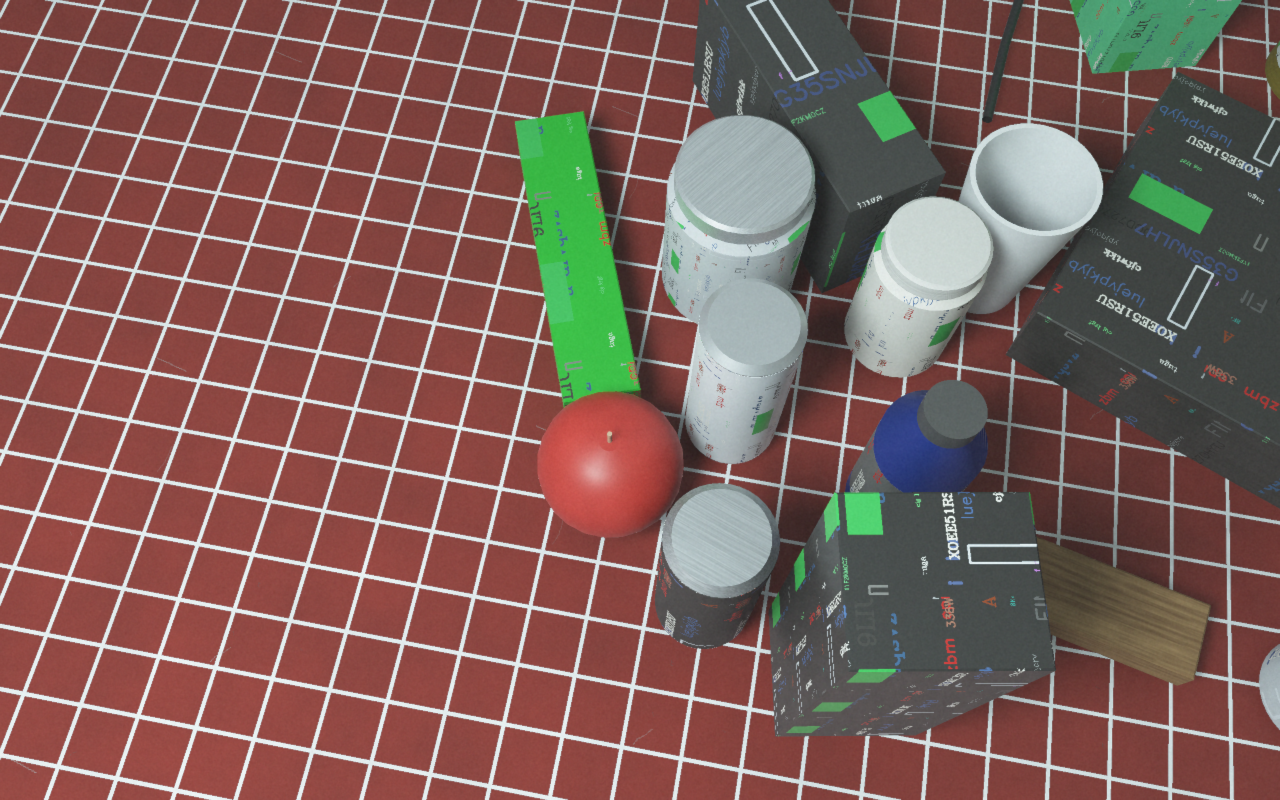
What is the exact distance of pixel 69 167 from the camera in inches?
28.83

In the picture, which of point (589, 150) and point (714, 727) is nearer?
point (714, 727)

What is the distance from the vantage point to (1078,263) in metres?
0.649

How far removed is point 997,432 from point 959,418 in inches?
6.14

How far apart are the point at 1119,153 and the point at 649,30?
0.325 metres

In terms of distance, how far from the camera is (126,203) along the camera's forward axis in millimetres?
723

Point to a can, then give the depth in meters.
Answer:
[714,563], 0.501 meters

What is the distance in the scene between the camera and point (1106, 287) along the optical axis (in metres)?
0.643

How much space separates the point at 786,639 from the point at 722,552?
0.273ft

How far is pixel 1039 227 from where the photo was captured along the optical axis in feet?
2.198

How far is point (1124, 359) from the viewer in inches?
24.67

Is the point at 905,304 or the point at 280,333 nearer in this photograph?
the point at 905,304

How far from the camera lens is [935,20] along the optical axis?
0.788m

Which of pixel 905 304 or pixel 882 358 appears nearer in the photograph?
pixel 905 304

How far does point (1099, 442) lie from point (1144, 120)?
228 mm

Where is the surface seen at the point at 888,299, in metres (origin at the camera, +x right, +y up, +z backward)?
(0.133, 0.054, -0.607)

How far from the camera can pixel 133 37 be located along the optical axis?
30.43 inches

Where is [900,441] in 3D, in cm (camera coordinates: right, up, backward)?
(12.7, -2.0, -55.4)
